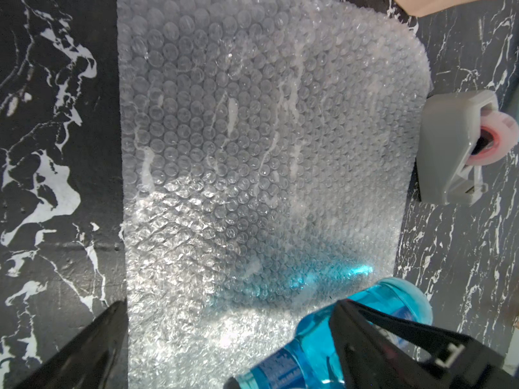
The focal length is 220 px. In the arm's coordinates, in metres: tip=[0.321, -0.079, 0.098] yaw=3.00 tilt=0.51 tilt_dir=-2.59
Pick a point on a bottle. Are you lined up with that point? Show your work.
Bottle: at (303, 365)
Going straight down, the gripper lands at: (188, 242)
Error right in the picture ~ 0.068 m
Error up in the picture ~ -0.077 m
Picture right, in the arm's axes = (cos(yaw), sin(yaw)) = (cos(3.00), sin(3.00)) = (-0.990, 0.141)
Picture up, in the arm's axes = (-sin(yaw), cos(yaw)) = (-0.141, -0.990)
Move = error right * picture right + error up * picture up = 0.068 * (-0.990, 0.141) + (-0.077) * (-0.141, -0.990) = (-0.056, 0.086) m
Target = tip + move = (0.321, -0.079) + (-0.056, 0.086) = (0.265, 0.007) m
Length of the move = sqrt((-0.056)**2 + 0.086**2) = 0.103 m
Lined up (within 0.02 m)? 0.103 >= 0.02, so no
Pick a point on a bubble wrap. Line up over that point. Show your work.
Bubble wrap: at (273, 96)
Going straight down, the gripper lands at: (188, 242)
Error right in the picture ~ 0.073 m
Error up in the picture ~ 0.107 m
Picture right, in the arm's axes = (cos(yaw), sin(yaw)) = (cos(3.00), sin(3.00)) = (-0.990, 0.141)
Picture up, in the arm's axes = (-sin(yaw), cos(yaw)) = (-0.141, -0.990)
Move = error right * picture right + error up * picture up = 0.073 * (-0.990, 0.141) + 0.107 * (-0.141, -0.990) = (-0.087, -0.096) m
Target = tip + move = (0.321, -0.079) + (-0.087, -0.096) = (0.234, -0.175) m
Length of the move = sqrt((-0.087)**2 + (-0.096)**2) = 0.130 m
Lined up before the move (within 0.02 m)? 0.130 >= 0.02, so no
